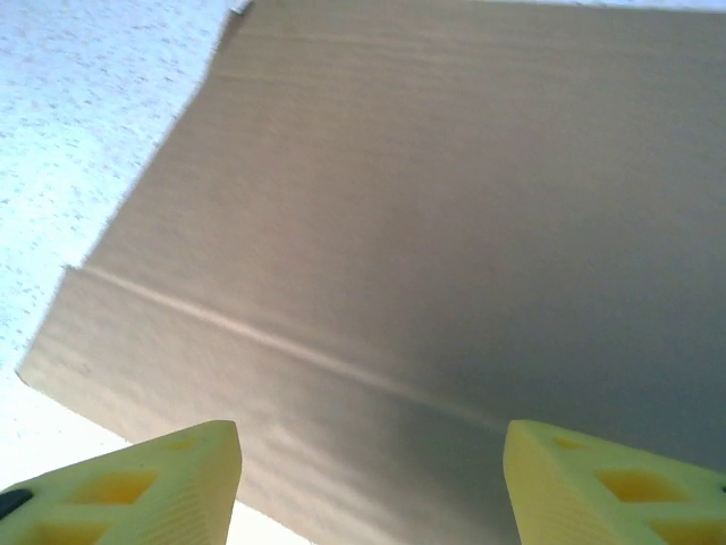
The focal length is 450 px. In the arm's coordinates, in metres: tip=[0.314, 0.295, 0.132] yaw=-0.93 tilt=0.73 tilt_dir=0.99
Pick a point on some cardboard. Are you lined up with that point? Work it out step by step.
Cardboard: at (422, 224)
Spot straight below the gripper: (408, 424)
Error right in the picture ≈ 0.004 m
Error up in the picture ≈ 0.064 m
Picture right, in the arm's axes = (cos(yaw), sin(yaw)) = (cos(-0.93), sin(-0.93)) = (0.598, -0.802)
Picture up, in the arm's axes = (-sin(yaw), cos(yaw)) = (0.802, 0.598)
Move = error right * picture right + error up * picture up = 0.004 * (0.598, -0.802) + 0.064 * (0.802, 0.598) = (0.054, 0.035) m
Goal = tip + move = (0.314, 0.295) + (0.054, 0.035) = (0.368, 0.330) m
Length of the move = sqrt(0.054^2 + 0.035^2) = 0.064 m
Lined up (within 0.02 m)? 0.064 >= 0.02, so no
